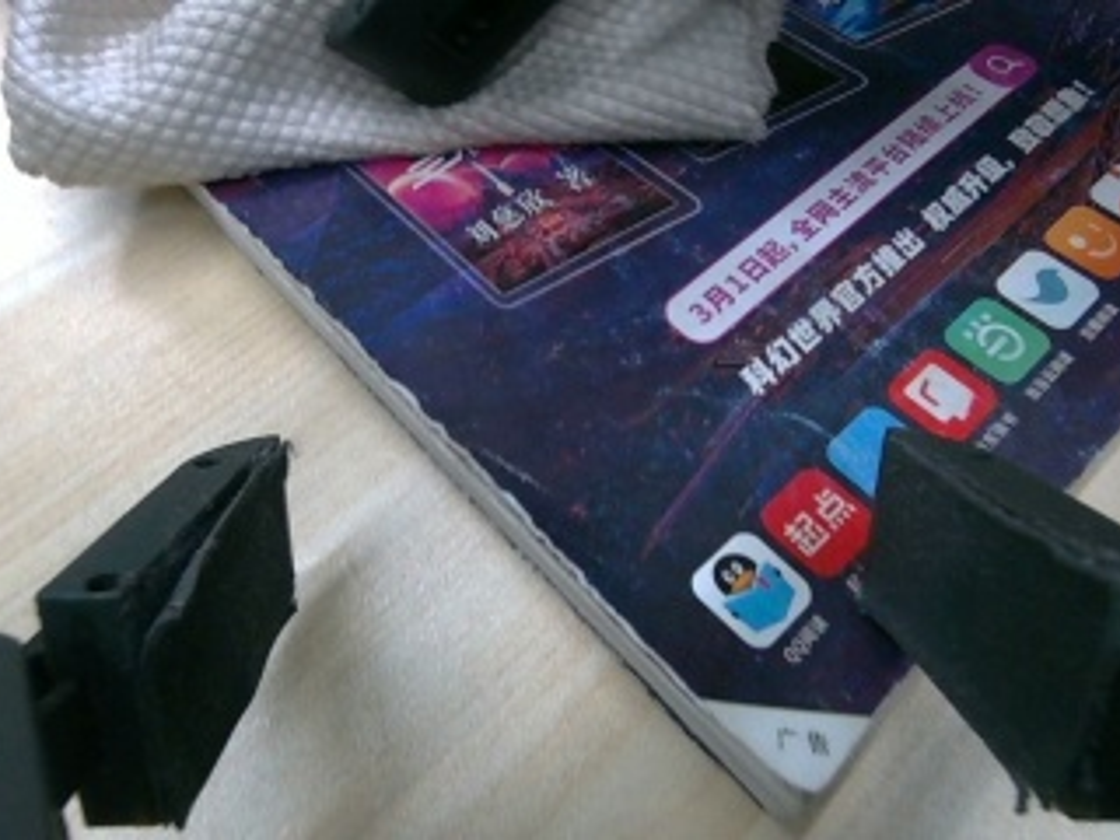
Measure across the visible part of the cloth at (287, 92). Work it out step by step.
Physical size ≈ 12.8 cm
Edges: (5, 92), (771, 92)
Size in pixels = 771 - 5 = 766 px
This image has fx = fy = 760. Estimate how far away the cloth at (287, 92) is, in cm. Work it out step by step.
Depth = focal length · physical size / size in pixels = 760 · 12.8 / 766 = 12.7 cm
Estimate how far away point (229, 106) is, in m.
0.13
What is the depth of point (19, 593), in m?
0.11
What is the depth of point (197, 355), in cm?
12.8
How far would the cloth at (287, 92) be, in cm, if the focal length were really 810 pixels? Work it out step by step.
Depth = focal length · physical size / size in pixels = 810 · 12.8 / 766 = 13.5 cm
